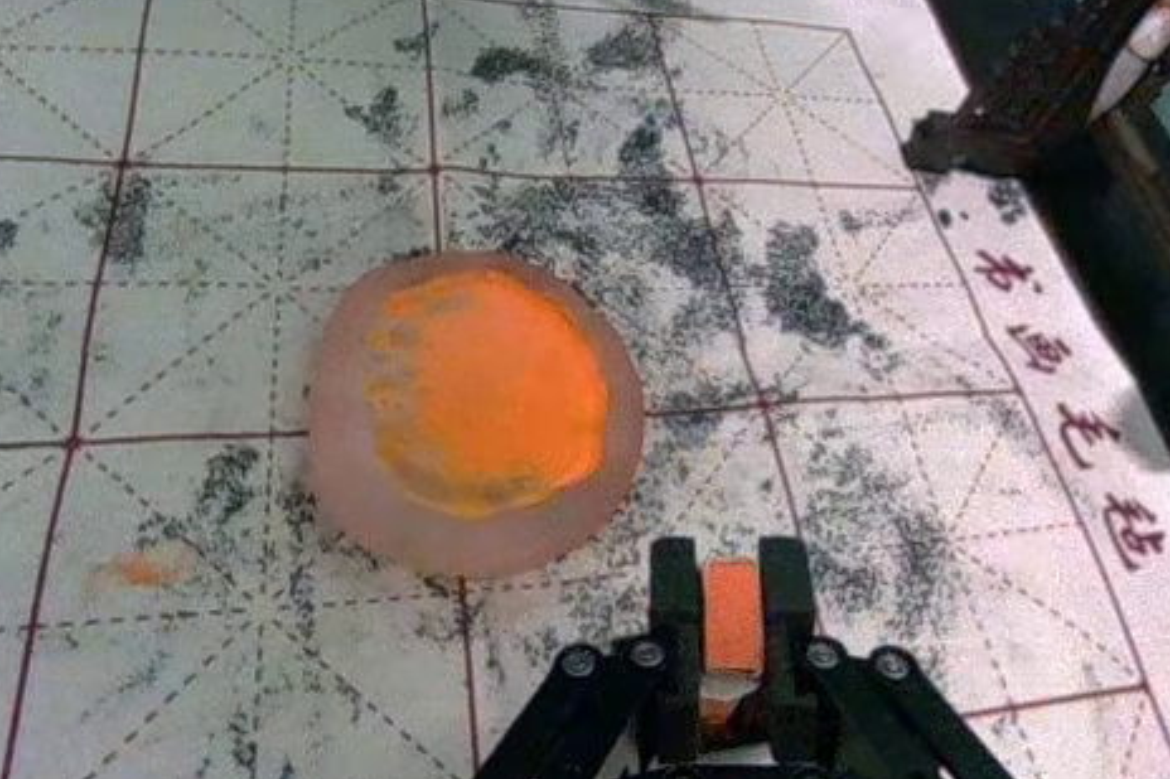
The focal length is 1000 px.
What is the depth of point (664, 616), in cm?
15.0
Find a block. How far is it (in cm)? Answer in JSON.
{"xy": [735, 623], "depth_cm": 15.6}
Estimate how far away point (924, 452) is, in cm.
32.5
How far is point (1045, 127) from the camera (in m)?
0.404
